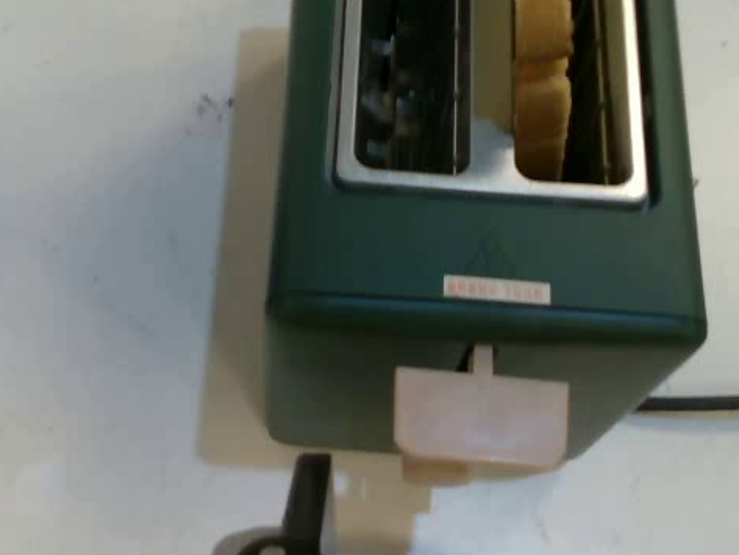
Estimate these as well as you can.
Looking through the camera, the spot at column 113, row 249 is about 0.441 metres away.
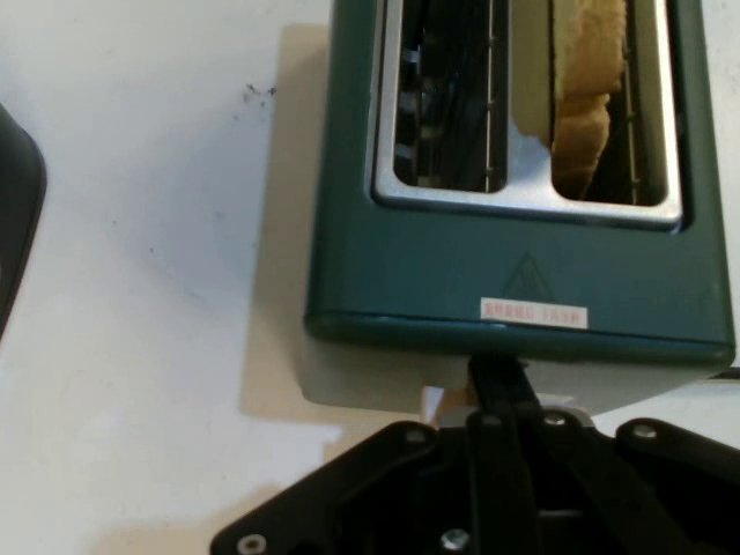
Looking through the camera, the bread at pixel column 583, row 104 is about 0.197 metres away.
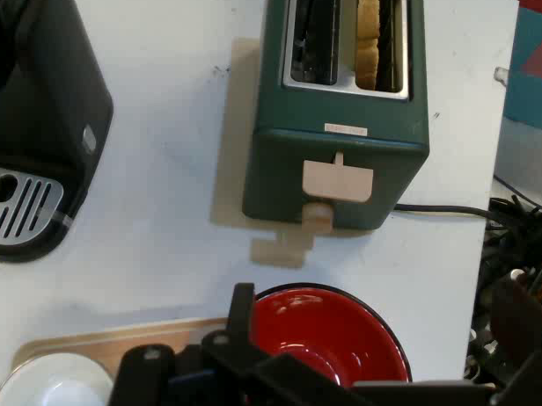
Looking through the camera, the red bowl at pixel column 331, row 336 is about 0.448 metres away.
